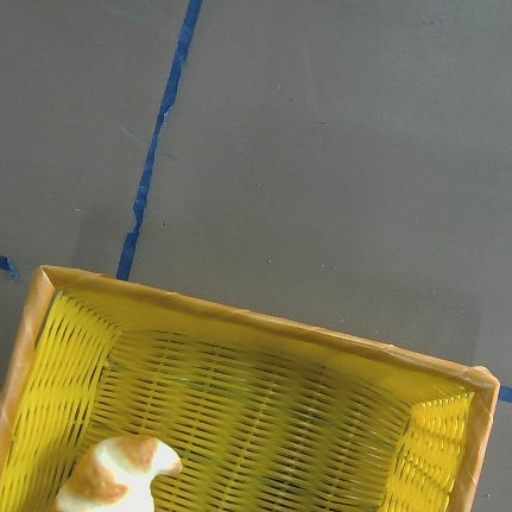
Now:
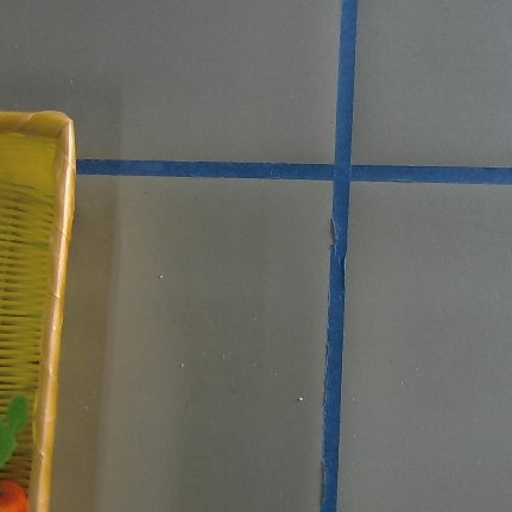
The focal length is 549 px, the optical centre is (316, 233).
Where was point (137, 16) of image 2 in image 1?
[509, 247]
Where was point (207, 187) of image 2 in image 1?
out of view
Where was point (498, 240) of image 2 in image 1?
out of view
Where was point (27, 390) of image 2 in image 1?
out of view
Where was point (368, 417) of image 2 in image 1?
out of view
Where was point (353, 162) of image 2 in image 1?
out of view
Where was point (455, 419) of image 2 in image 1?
out of view
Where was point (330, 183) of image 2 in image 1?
out of view
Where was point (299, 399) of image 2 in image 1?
out of view
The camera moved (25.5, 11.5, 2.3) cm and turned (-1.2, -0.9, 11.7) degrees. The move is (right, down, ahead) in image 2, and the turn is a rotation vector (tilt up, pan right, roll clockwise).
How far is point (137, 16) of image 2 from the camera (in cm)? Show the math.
In image 1: (509, 247)
Lens distortion: small
Without the rotation = (509, 247) rotated by (1.2, 0.9, -11.7) degrees = (516, 195)
Disparity in x = 516 - 137 = 379 px
Pixels from centre = 516 - 316 = 200 px
Depth = (focal length * move right - pixels from centre * move ahead) / disparity = (549 * 25.5 - 200 * 2.3) / 379 = (13999.5 - 460) / 379 = 13539.5 / 379 = 35.7 cm
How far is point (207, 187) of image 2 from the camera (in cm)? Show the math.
In image 1: out of view, so can't triangulate
Depth: about 34.8 cm
